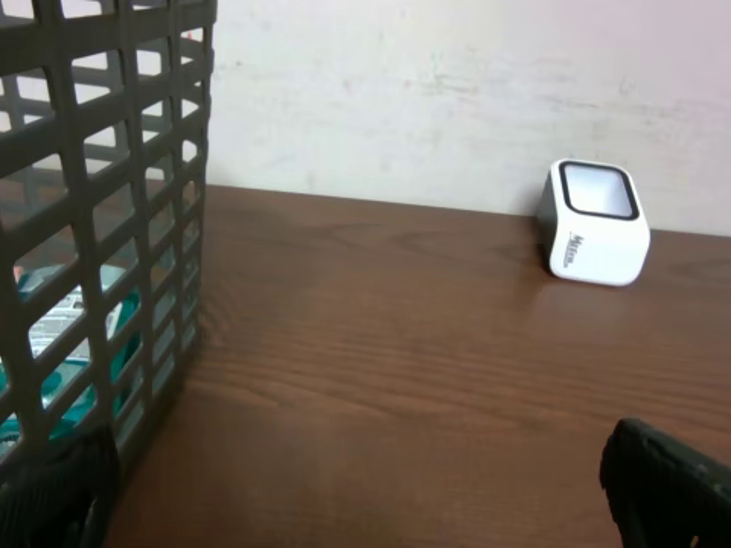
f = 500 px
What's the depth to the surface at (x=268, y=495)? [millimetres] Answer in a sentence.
The surface at (x=268, y=495) sits 267 millimetres from the camera.
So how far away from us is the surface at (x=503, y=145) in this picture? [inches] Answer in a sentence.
The distance from the camera to the surface at (x=503, y=145) is 22.9 inches.
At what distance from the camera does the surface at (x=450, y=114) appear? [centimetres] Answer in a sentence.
The range from the camera to the surface at (x=450, y=114) is 56.6 centimetres.
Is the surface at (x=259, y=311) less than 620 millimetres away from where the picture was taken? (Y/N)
Y
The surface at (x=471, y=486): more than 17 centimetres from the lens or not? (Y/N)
Y
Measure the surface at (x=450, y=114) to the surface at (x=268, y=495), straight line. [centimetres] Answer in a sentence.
The distance of the surface at (x=450, y=114) from the surface at (x=268, y=495) is about 45.0 centimetres.
